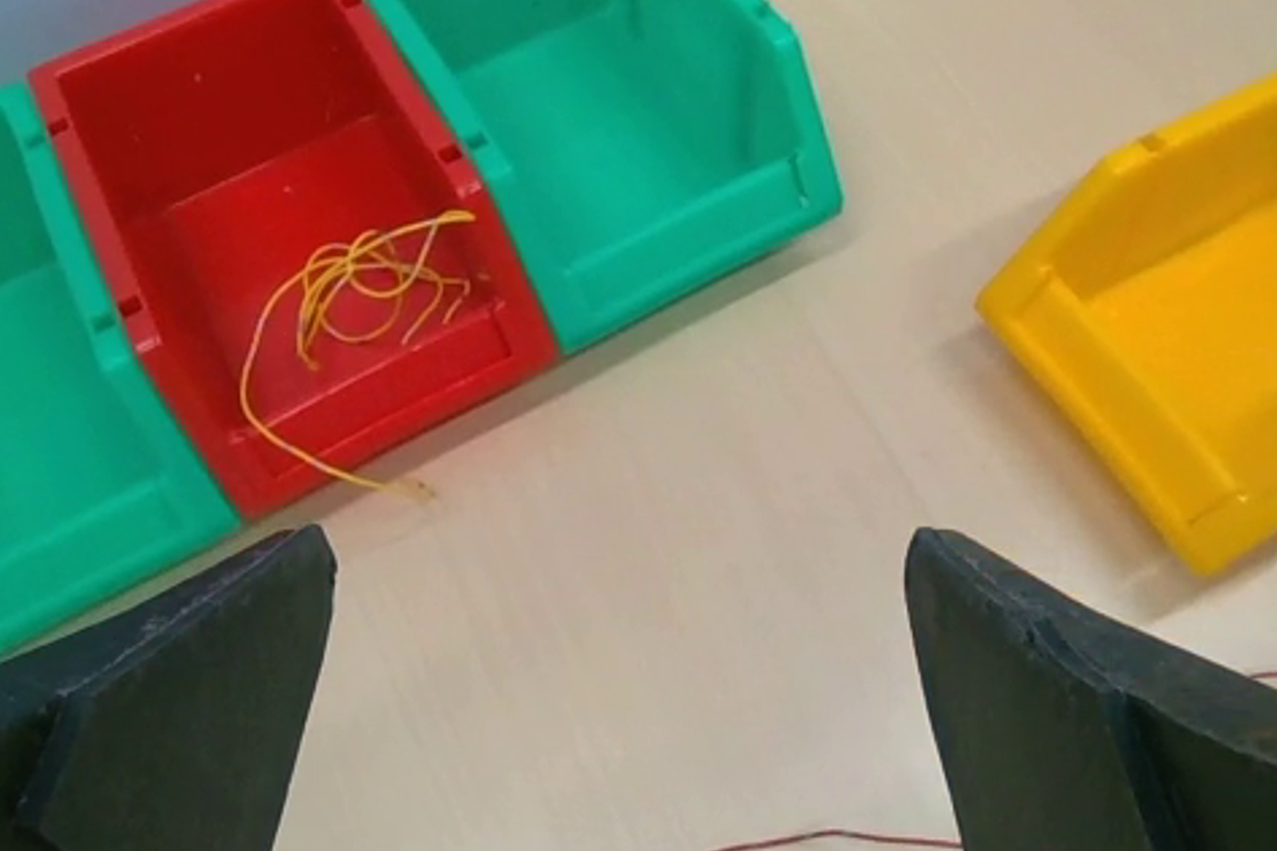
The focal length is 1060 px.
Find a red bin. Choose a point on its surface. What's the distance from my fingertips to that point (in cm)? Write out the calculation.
Where the fingertips would meet: at (616, 549), depth ≈ 14.9 cm
Red bin: at (257, 128), depth ≈ 43.5 cm
Ahead = object depth - fingertip depth = 43.5 - 14.9 = 28.6 cm
Right of the fingertips ≈ -16.0 cm
Down from the fingertips ≈ -14.2 cm
Total distance = √(ahead² + right² + down²) = √(28.6² + (-16.0)² + (-14.2)²) = 35.7 cm
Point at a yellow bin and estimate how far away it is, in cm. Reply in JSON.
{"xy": [1229, 309], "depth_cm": 39.0}
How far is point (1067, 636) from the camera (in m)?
0.100
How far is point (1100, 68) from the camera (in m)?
0.451
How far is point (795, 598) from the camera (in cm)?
35.3
